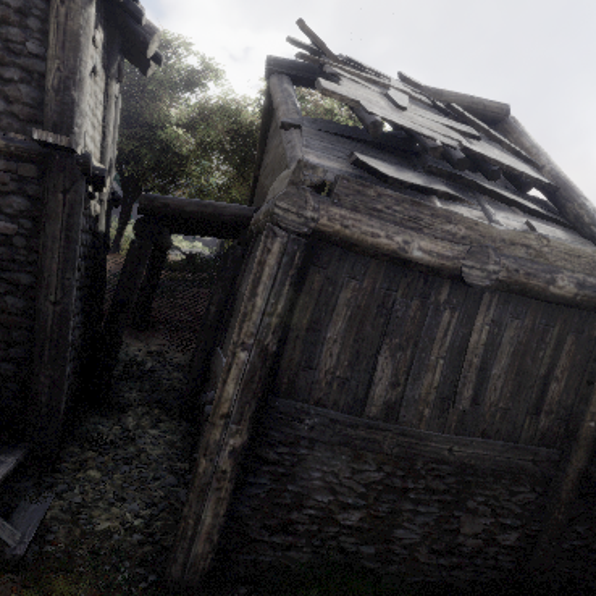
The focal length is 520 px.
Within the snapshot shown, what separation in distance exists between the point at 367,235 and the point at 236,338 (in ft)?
6.74

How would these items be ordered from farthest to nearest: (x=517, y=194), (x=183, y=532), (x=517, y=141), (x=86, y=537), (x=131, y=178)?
(x=131, y=178), (x=517, y=141), (x=517, y=194), (x=86, y=537), (x=183, y=532)

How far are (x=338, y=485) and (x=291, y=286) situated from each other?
8.86 ft

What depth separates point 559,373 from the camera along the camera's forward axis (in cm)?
721

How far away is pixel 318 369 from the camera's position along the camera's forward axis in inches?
259

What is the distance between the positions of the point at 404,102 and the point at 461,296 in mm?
3525

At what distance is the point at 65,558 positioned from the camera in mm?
6134

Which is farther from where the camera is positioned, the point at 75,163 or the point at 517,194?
the point at 517,194

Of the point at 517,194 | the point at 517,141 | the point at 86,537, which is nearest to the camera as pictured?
the point at 86,537

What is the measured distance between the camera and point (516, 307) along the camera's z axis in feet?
23.2

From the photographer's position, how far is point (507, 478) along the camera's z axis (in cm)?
708

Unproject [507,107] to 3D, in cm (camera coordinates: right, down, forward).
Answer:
(434, -382, 1137)

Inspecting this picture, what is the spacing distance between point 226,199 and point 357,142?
11.3 meters

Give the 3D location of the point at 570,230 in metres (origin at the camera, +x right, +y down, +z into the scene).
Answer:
(4.22, -0.99, 8.20)

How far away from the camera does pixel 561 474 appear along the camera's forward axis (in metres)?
7.21

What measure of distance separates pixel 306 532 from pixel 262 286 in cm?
331

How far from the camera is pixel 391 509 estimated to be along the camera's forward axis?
6.72 metres

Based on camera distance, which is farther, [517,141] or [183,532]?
[517,141]

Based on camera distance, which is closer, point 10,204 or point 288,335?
point 288,335

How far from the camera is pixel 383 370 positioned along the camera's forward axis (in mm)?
6627

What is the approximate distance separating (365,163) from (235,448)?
395 centimetres

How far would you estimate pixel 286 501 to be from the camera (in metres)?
6.48

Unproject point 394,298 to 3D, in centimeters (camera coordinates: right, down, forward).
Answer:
(126, 4, 674)
